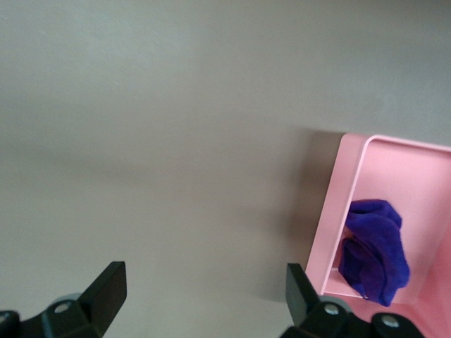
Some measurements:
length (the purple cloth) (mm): 165
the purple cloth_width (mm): 99
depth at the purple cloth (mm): 422
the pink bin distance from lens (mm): 398
